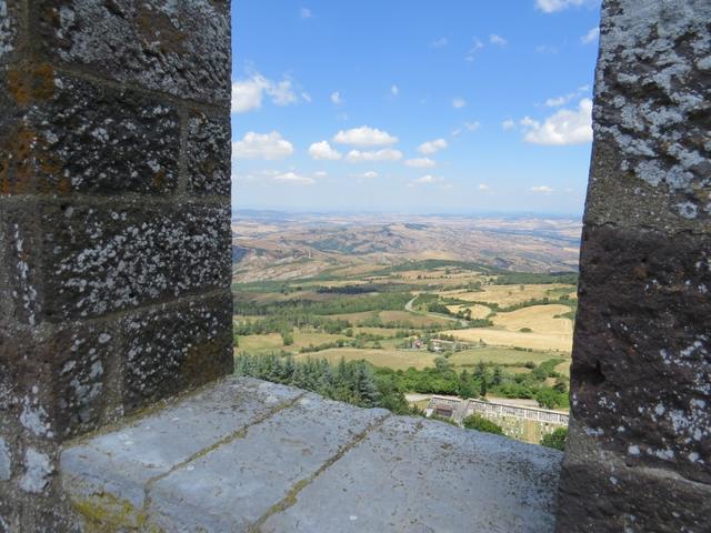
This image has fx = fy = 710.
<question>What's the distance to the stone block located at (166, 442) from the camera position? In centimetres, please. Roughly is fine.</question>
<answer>108 cm</answer>
